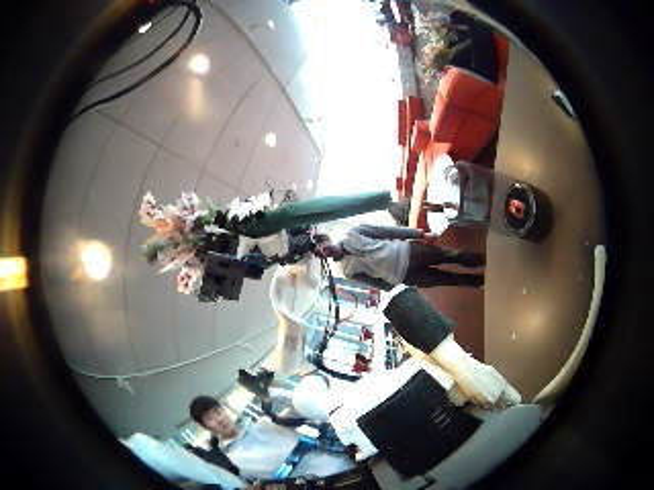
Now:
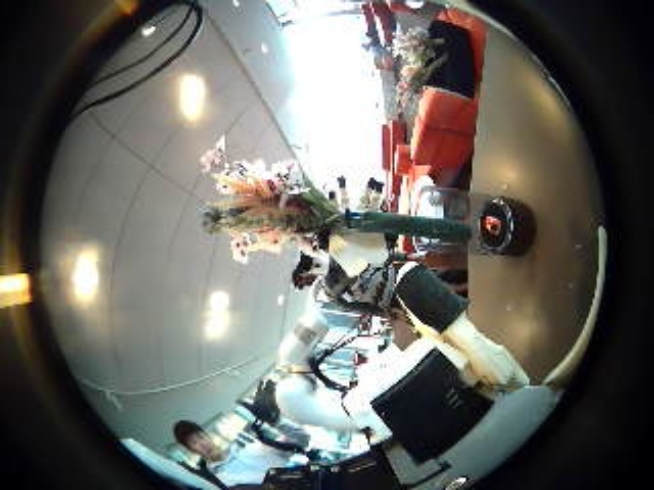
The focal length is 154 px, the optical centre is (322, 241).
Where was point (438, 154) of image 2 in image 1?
[459, 133]
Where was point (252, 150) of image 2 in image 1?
[263, 124]
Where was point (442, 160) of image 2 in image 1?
[463, 139]
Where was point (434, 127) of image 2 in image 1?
[455, 107]
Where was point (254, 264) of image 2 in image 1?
hidden
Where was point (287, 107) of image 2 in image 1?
[298, 80]
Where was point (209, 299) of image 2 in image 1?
hidden
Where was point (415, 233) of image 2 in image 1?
moved
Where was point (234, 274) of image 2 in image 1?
hidden
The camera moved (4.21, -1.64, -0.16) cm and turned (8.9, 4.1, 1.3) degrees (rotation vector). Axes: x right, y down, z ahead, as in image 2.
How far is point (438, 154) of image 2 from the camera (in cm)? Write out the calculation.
In image 1: (459, 133)
Lens distortion: too large to triangulate
Depth by eye ~ 111.7 cm
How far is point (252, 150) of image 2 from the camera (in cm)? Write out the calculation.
In image 1: (263, 124)
Lens distortion: too large to triangulate
Depth by eye ~ 259.6 cm
